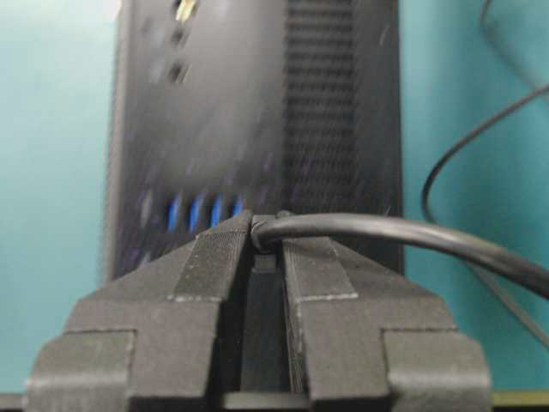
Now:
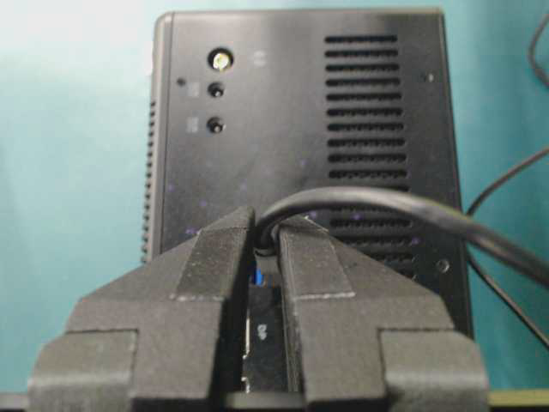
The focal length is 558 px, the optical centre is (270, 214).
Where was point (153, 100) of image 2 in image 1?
[118, 47]
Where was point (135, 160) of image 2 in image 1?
[95, 103]
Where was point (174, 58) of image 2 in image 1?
[135, 8]
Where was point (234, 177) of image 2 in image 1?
[194, 128]
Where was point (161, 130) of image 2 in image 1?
[125, 81]
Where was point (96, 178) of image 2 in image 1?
[54, 123]
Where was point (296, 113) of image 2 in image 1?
[254, 67]
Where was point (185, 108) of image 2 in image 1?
[147, 59]
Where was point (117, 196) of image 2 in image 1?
[75, 141]
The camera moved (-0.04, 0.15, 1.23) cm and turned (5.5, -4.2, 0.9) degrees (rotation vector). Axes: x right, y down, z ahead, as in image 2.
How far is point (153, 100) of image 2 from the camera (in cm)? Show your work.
Same point in image 1: (118, 47)
Lens distortion: small
Corrected for the turn = (118, 47) rotated by (-5.5, 4.2, -0.9) degrees = (162, 108)
Shift in x = 162 − 153 = 9 px, too small to triangulate
Depth ≈ 19.9 cm
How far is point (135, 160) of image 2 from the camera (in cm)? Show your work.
Same point in image 1: (95, 103)
Lens distortion: small
Corrected for the turn = (95, 103) rotated by (-5.5, 4.2, -0.9) degrees = (140, 162)
Shift in x = 140 − 135 = 5 px, too small to triangulate
Depth ≈ 38.1 cm
